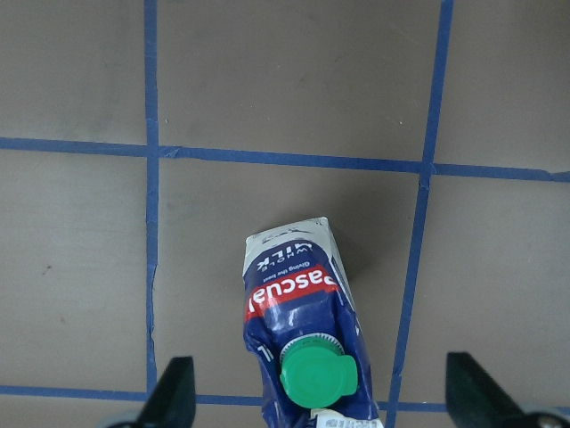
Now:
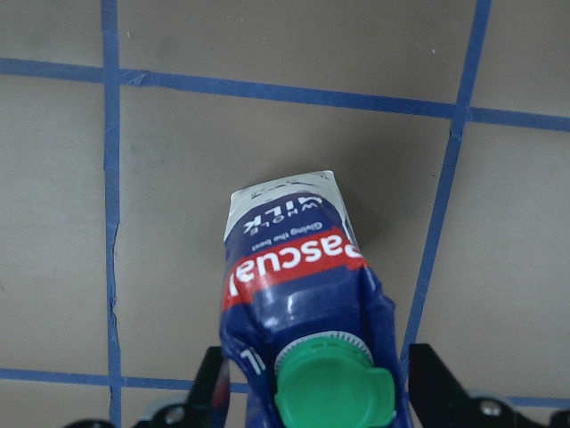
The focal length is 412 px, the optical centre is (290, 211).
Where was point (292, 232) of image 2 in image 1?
[290, 269]
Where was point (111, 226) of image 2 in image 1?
[151, 266]
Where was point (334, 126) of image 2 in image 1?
[326, 182]
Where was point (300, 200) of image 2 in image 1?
[296, 245]
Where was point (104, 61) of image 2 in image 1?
[147, 140]
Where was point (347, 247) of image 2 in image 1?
[325, 278]
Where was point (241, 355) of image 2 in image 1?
[258, 349]
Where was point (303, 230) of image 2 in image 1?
[297, 267]
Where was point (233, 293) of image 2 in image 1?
[251, 310]
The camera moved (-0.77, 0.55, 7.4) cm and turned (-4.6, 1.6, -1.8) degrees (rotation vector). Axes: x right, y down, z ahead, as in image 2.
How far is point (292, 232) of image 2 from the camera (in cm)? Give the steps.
In image 1: (290, 269)
Lens distortion: small
Without the rotation = (290, 269) rotated by (4.6, -1.6, 1.8) degrees = (277, 235)
Disparity in x = 277 - 292 = -15 px
Pixels from centre = 277 - 290 = -13 px
Depth = (focal length × move right - pixels from centre × move ahead) / disparity = (412 × (-0.77) - (-13) × 7.4) / (-15) = (-317.24 - (-96.2)) / (-15) = -221.04 / (-15) = 14.7 cm
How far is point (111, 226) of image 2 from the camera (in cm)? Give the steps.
In image 1: (151, 266)
Lens distortion: small
Without the rotation = (151, 266) rotated by (4.6, -1.6, 1.8) degrees = (138, 228)
Disparity in x = 138 - 111 = 27 px
Pixels from centre = 138 - 290 = -152 px
Depth = (focal length × move right - pixels from centre × move ahead) / disparity = (412 × (-0.77) - (-152) × 7.4) / 27 = (-317.24 - (-1124.8)) / 27 = 807.56 / 27 = 29.9 cm
